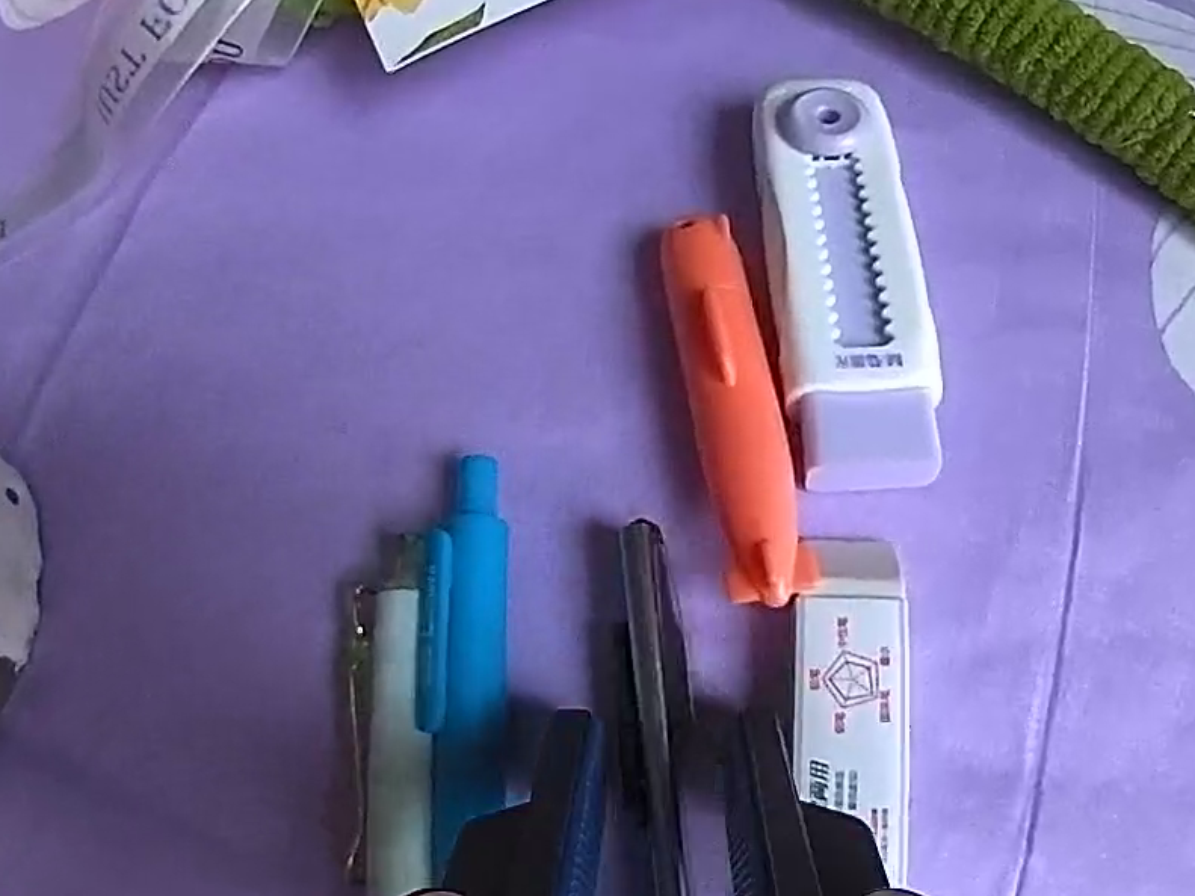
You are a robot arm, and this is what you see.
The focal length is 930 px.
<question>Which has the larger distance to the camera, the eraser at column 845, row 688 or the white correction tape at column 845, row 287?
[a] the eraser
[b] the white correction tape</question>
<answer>[b] the white correction tape</answer>
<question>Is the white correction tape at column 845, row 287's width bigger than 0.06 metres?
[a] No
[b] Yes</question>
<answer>[a] No</answer>
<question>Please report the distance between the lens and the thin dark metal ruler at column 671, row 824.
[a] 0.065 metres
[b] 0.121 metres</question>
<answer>[b] 0.121 metres</answer>
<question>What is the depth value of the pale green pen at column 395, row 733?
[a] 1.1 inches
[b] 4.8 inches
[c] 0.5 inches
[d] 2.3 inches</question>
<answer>[b] 4.8 inches</answer>
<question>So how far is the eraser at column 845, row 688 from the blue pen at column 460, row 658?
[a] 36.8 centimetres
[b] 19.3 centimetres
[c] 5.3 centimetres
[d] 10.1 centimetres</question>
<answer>[c] 5.3 centimetres</answer>
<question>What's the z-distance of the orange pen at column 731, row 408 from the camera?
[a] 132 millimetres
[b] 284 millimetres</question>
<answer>[a] 132 millimetres</answer>
